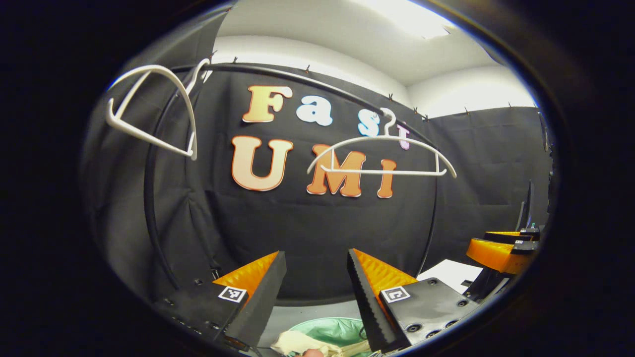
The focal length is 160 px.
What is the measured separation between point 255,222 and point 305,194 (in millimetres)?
322

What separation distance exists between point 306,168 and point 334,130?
0.32 m

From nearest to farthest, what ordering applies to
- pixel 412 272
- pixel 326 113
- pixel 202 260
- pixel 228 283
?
1. pixel 228 283
2. pixel 202 260
3. pixel 326 113
4. pixel 412 272

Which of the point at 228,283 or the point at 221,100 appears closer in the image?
the point at 228,283

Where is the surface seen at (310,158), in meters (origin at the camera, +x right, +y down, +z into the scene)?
(-0.038, -0.140, 0.847)

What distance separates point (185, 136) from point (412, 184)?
1565 millimetres

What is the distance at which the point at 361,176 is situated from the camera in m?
0.94

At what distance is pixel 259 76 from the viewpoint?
0.77 metres

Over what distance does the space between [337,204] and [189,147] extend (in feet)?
2.54

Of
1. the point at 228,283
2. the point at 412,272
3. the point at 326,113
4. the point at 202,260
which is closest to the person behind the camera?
the point at 228,283

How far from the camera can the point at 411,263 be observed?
1137 mm

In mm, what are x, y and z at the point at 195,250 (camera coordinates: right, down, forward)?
(-646, 417, 574)

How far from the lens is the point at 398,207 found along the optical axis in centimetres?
104.8

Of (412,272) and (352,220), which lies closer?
(352,220)

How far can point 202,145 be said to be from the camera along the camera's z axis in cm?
66.8

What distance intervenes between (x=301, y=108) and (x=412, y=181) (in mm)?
1019

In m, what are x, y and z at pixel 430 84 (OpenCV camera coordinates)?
(1.792, -1.743, 1.556)

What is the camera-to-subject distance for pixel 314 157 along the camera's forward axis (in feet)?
2.80

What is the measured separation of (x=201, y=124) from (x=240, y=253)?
846mm

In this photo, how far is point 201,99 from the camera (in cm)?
61.7

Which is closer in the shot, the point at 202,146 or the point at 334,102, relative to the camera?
the point at 202,146

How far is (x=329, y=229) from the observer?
2.849ft

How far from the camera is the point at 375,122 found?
37.99 inches
